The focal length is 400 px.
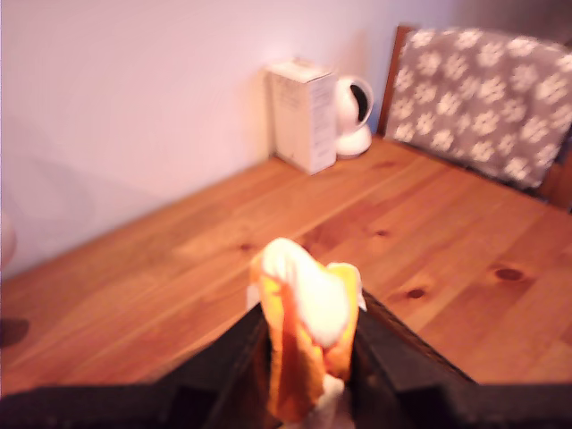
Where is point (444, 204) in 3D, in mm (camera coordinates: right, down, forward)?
(207, -18, 536)

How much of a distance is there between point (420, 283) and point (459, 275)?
46 millimetres

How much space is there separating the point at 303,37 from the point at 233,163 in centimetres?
21.0

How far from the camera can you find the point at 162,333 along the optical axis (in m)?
0.405

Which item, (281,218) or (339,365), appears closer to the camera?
(339,365)

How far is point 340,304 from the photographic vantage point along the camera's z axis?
3.82 inches

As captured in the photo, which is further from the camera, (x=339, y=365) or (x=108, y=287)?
(x=108, y=287)

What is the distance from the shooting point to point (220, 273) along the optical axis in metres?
0.462

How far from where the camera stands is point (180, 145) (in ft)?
1.812

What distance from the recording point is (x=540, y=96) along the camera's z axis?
20.18 inches

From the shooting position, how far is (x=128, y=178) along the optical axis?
52.6cm

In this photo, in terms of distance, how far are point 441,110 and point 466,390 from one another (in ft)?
2.086

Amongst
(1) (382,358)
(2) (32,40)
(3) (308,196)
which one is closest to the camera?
(1) (382,358)

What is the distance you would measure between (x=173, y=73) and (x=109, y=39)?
0.268 feet

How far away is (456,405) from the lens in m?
0.053

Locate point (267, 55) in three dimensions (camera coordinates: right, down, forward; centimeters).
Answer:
(-2.9, -22.8, 56.7)

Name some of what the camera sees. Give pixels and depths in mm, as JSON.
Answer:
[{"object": "footbag", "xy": [308, 336], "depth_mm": 94}]

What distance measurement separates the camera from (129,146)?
1.660 ft
